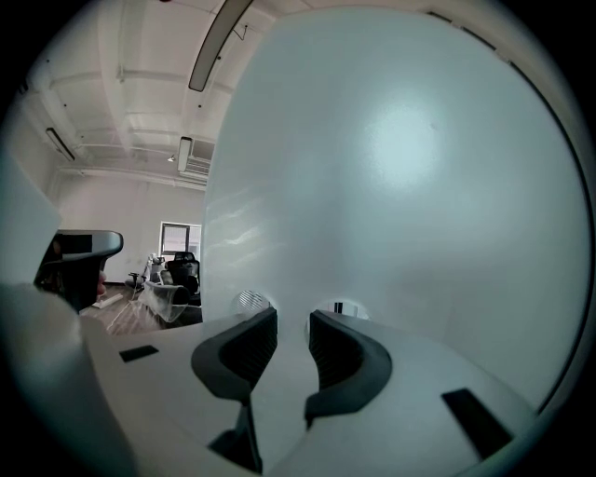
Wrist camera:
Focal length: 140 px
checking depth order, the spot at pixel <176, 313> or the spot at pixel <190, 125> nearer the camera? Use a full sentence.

Out of the spot at pixel <176, 313> and the spot at pixel <190, 125>, closest to the camera is the spot at pixel <176, 313>.

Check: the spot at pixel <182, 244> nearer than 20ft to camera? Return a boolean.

true

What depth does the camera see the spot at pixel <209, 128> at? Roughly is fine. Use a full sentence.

The range from the camera to the spot at pixel <209, 128> is 8ft.

